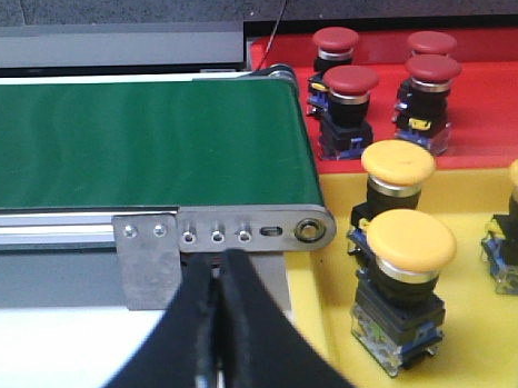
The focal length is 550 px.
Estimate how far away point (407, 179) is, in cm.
28.8
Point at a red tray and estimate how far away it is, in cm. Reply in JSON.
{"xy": [511, 93], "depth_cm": 51.5}
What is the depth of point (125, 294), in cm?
32.7
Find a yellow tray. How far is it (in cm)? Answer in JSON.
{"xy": [472, 382], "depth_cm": 27.0}
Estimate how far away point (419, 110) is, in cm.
40.8
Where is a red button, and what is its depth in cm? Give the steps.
Location: (351, 80)
Opposite edges: (324, 81), (378, 81)
Size in pixels = 378 − 324 = 54 px
Real size ≈ 3.7 cm
Depth = focal length × real size / size in pixels = 550 × 3.7 / 54 = 37.7 cm
